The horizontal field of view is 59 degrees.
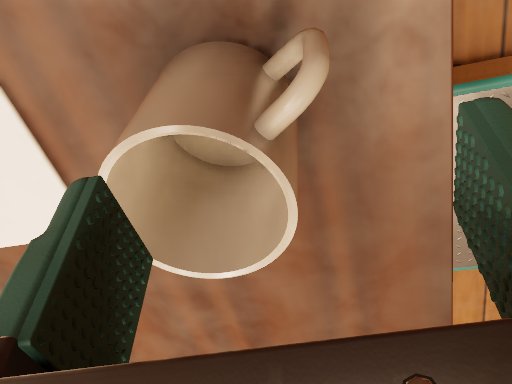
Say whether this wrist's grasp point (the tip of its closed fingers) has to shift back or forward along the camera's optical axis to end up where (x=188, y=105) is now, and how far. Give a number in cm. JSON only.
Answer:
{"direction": "forward", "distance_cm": 5.2}

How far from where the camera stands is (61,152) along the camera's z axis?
0.303 meters

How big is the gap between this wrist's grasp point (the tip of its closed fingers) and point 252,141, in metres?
0.050

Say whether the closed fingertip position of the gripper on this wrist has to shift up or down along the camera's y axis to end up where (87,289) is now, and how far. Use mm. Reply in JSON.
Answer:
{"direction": "down", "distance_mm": 23}

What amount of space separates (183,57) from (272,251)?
0.108m

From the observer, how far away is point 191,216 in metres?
0.251

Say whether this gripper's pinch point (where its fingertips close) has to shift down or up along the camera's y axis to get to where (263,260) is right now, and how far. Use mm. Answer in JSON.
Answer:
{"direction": "down", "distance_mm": 32}

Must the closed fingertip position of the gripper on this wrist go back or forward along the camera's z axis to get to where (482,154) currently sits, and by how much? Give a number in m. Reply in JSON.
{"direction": "back", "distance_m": 0.032}

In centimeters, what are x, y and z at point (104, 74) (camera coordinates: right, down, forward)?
(-8.8, -6.8, 26.3)

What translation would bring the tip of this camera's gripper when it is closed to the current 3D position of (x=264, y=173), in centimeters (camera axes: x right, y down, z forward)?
(-0.2, -1.1, 13.8)

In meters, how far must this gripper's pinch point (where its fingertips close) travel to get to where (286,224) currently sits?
0.072

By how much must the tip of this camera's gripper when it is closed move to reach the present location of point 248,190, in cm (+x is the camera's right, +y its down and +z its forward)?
(-1.2, -0.1, 13.5)

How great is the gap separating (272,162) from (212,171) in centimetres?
11.1

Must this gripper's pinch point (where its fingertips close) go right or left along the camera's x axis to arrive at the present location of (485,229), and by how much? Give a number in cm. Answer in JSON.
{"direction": "right", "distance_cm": 4.6}

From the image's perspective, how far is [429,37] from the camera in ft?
0.767

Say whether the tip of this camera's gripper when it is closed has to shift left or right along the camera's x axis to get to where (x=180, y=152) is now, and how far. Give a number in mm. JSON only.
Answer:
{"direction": "left", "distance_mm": 54}

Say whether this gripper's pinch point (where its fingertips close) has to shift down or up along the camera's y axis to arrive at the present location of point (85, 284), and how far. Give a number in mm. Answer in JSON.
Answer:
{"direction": "down", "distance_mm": 22}

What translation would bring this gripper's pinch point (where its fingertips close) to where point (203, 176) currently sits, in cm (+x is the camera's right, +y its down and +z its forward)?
(-4.0, -1.0, 14.7)

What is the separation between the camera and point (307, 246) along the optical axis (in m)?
0.338

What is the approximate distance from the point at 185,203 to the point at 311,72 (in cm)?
11.6
